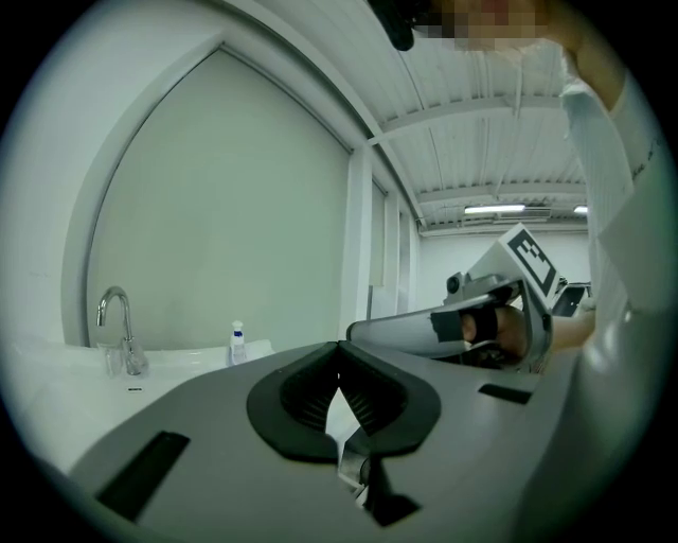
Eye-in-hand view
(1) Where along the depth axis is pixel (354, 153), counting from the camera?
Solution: roughly 1.46 m
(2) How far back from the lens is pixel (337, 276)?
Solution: roughly 1.29 m
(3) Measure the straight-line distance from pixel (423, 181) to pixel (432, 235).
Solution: roughly 1.61 m
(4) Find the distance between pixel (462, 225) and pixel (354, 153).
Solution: roughly 2.95 m
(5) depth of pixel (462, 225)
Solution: roughly 2.91 m
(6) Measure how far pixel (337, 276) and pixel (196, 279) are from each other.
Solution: roughly 0.95 m
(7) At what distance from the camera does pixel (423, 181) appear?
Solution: roughly 2.22 m
